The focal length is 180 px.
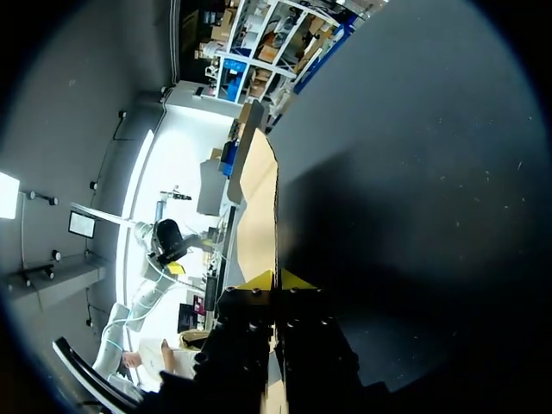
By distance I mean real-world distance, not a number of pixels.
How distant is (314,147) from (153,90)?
429.1 centimetres

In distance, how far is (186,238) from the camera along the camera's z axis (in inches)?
17.34

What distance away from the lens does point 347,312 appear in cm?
12.0

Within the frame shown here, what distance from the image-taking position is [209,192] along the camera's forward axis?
3.046 m

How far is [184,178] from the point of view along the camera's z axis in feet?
10.112

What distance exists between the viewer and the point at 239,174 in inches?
71.81

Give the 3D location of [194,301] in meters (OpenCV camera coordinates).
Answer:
(-1.498, 1.690, 2.704)

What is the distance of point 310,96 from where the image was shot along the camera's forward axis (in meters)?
0.303

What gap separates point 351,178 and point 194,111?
3878 millimetres

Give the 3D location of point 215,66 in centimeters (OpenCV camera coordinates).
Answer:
(-104.9, -234.8, 223.4)

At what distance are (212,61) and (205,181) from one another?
2185 mm

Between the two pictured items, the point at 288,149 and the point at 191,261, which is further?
the point at 191,261

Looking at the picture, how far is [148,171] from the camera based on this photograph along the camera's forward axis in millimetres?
2833

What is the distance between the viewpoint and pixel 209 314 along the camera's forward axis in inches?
96.47

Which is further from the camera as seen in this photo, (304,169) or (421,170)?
(304,169)

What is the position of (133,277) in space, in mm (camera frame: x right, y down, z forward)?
(-2764, 1337, 2461)

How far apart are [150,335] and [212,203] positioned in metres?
3.068

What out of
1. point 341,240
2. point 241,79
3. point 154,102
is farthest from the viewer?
point 154,102

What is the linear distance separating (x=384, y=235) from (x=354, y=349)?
91mm

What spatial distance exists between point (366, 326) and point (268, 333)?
8.4cm

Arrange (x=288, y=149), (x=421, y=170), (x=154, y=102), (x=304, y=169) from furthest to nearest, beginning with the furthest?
(x=154, y=102) > (x=288, y=149) > (x=304, y=169) > (x=421, y=170)

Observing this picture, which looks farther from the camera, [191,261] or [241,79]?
[191,261]

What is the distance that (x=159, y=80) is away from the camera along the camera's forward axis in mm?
2387
